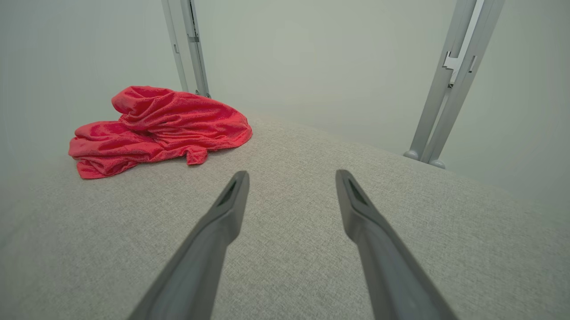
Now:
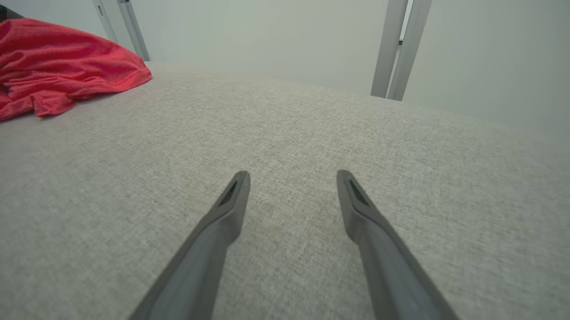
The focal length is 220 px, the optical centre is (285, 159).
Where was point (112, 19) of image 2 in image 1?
[183, 58]
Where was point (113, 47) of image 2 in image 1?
[233, 112]
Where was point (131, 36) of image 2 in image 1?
[196, 72]
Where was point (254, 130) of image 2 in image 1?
hidden
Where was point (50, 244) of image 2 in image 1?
[263, 270]
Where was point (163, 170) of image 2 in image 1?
[310, 224]
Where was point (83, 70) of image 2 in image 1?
[216, 130]
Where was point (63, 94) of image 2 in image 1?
[205, 149]
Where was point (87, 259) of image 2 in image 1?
[293, 282]
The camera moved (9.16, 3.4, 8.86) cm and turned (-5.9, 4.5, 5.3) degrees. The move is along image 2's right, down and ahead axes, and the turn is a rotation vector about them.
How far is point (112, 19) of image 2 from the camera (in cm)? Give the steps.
Match in image 1: (183, 58)
Lens distortion: too large to triangulate
Depth by eye ≈ 85.8 cm
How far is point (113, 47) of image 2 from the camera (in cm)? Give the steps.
Match in image 1: (233, 112)
Lens distortion: too large to triangulate
Depth by eye ≈ 26.8 cm
